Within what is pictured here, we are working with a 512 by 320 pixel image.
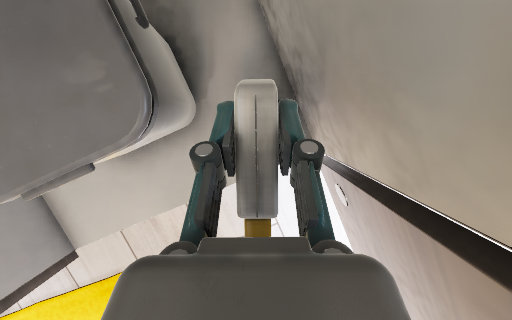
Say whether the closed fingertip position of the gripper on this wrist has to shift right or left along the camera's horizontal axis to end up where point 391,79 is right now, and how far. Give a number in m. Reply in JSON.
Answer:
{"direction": "right", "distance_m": 0.065}

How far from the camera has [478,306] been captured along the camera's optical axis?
0.349 feet

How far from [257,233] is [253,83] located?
0.284ft

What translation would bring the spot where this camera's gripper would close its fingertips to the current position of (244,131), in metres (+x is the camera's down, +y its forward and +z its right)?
(0.004, -0.019, -0.007)

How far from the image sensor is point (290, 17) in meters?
0.21

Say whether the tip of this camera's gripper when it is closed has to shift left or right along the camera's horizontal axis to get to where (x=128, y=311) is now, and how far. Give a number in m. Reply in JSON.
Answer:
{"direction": "left", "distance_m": 0.029}

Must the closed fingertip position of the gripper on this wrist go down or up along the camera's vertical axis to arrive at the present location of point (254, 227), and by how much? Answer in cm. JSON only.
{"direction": "down", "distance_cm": 5.8}

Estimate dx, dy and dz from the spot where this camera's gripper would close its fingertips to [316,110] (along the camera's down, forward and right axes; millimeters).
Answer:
(-41, 127, 72)

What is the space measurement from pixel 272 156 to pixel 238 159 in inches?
0.74

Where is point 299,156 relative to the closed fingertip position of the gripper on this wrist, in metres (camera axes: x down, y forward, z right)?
(0.018, -0.036, 0.019)

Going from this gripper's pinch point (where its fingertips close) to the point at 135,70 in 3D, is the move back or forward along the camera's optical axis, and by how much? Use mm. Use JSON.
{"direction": "forward", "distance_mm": 25}

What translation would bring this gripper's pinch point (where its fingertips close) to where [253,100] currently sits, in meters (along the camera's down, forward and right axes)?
(-0.012, -0.020, -0.002)

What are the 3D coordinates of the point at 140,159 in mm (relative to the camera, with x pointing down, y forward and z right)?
(-1, 378, -202)

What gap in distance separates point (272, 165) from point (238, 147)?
0.02 m

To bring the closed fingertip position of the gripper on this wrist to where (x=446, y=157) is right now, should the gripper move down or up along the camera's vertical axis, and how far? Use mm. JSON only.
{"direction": "down", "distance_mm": 18}

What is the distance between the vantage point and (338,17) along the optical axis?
128mm

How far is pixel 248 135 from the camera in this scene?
0.382 feet

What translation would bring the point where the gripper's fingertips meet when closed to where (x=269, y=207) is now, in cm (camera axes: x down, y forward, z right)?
(4.6, -1.4, 0.7)

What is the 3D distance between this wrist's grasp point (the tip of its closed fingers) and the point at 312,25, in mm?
103

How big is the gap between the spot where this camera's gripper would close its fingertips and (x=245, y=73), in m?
0.24
